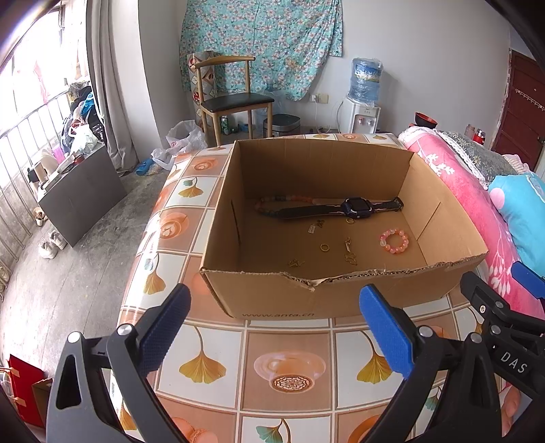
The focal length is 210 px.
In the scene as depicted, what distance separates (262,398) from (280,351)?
57 millimetres

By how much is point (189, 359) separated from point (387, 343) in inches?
8.11

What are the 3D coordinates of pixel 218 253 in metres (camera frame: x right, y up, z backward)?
(-0.047, -0.020, -0.176)

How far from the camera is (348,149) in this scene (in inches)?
11.36

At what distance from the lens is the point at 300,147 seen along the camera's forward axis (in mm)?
291

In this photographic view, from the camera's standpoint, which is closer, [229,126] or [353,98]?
[353,98]

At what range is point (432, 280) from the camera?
158 mm

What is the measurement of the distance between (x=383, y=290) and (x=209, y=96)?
1.747 metres

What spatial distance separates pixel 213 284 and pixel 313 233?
0.612 feet

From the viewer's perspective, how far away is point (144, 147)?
131.8cm

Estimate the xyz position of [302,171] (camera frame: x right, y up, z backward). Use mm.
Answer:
(47, 92, -318)

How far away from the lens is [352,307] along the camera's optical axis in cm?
19.4

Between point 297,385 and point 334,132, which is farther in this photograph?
point 334,132

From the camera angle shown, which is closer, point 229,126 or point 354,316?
point 354,316

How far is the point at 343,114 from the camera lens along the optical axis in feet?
5.050

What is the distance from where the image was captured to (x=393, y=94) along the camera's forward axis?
4.524 ft

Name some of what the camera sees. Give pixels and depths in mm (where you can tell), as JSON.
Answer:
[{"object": "multicoloured bead string", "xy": [283, 199]}, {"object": "pink bead bracelet", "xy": [394, 240]}, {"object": "water dispenser", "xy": [363, 102]}, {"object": "open cardboard box", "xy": [273, 300], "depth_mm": 170}, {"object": "wooden chair", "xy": [232, 99], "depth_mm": 1116}, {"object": "ring", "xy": [324, 247]}]

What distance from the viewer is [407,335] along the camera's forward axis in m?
0.061
